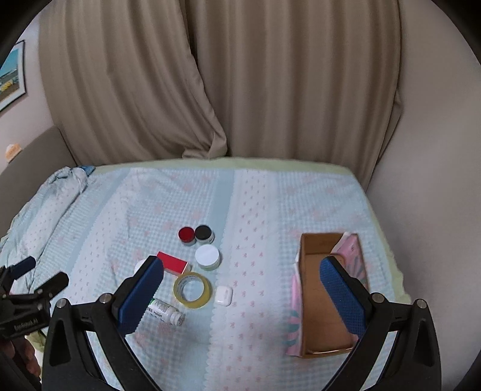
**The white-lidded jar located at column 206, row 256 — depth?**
51.3cm

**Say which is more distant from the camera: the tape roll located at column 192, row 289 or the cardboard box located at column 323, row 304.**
The tape roll

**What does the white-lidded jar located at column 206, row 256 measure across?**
8.1cm

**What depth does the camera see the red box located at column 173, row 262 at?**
49.2cm

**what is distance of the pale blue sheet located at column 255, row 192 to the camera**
71.7cm

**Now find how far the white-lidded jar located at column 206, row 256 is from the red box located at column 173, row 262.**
10.2cm

